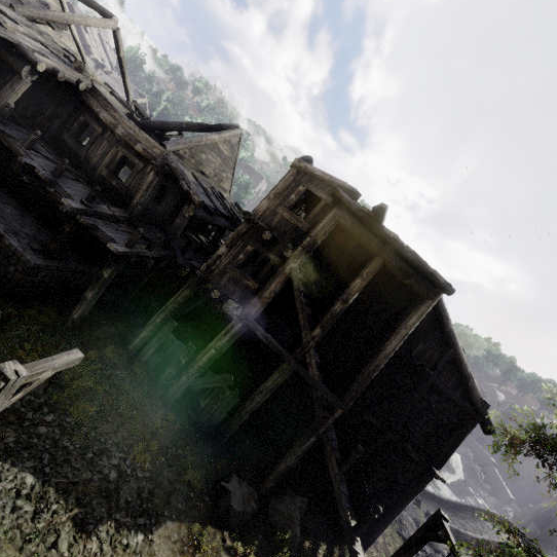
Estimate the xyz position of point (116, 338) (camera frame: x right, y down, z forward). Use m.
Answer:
(-6.23, 2.32, 12.57)

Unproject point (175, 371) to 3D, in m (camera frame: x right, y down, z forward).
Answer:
(-3.84, 3.46, 12.11)

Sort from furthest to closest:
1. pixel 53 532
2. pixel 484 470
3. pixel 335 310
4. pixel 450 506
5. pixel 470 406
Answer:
pixel 484 470
pixel 450 506
pixel 470 406
pixel 335 310
pixel 53 532

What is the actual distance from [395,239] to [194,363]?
828cm

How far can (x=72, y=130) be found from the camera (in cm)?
1397

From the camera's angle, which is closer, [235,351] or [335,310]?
[335,310]

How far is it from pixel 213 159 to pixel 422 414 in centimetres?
1536

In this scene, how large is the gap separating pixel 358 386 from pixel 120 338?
914cm

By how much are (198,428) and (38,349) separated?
19.0 feet

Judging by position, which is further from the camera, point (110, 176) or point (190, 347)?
point (110, 176)

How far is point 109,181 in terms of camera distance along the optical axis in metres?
13.8

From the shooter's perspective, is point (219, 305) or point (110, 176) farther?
point (219, 305)

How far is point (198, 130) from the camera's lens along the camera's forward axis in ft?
54.9

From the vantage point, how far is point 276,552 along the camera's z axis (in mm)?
9957

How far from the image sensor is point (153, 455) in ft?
32.4

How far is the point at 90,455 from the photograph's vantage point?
28.5 feet

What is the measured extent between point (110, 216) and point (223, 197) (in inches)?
321

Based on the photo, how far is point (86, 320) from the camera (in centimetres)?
1226

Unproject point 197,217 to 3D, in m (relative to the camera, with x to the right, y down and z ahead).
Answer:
(-3.43, -2.59, 14.07)

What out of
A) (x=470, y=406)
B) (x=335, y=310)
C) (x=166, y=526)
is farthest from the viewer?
(x=470, y=406)

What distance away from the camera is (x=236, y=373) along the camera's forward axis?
1399cm

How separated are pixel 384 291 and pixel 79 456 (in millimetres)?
11658

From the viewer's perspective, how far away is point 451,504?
96.5ft
